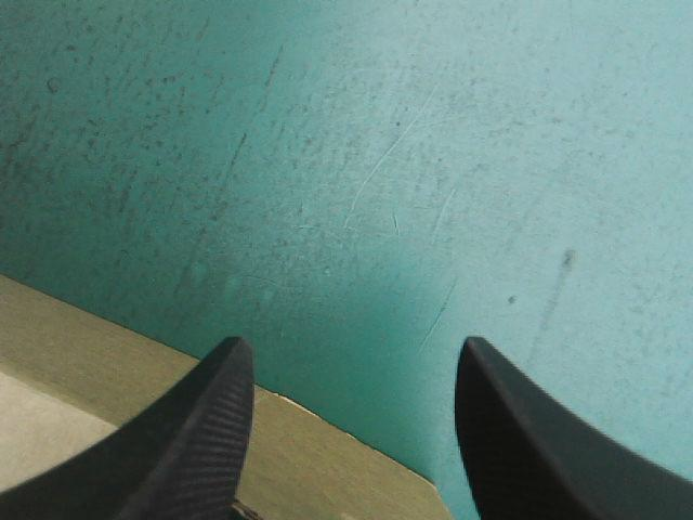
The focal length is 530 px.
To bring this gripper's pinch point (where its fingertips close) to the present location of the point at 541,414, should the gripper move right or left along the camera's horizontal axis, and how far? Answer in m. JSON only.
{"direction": "right", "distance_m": 0.030}

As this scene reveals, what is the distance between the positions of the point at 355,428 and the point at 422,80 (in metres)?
0.197

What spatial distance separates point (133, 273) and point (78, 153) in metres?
0.077

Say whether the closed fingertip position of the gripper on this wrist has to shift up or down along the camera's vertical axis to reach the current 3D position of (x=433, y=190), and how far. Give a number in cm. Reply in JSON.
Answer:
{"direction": "up", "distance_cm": 5.7}

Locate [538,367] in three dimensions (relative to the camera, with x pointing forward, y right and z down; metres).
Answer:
(0.290, 0.104, 0.072)

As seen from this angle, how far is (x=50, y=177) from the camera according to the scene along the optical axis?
313 mm

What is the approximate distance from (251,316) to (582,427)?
0.774ft

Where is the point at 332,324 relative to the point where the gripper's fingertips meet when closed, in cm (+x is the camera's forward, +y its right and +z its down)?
(17.6, -0.8, 1.8)

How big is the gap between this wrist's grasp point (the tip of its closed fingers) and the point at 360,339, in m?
0.176

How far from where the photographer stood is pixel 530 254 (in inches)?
11.56

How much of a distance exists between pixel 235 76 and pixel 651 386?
0.930 ft

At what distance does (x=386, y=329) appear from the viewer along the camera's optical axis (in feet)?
0.972

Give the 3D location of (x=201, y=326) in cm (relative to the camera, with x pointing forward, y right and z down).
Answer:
(30.2, -8.1, 5.2)

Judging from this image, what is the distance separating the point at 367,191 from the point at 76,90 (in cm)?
17.9

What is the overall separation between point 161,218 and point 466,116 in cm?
18.2

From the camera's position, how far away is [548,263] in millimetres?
293

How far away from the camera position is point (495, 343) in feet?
0.959

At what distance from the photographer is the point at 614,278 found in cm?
29.0

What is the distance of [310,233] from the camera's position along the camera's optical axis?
0.301 m

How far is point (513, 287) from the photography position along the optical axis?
0.293 m

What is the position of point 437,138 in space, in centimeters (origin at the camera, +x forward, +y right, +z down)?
(30.0, 5.2, -5.4)

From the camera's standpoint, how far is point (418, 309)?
11.64 inches
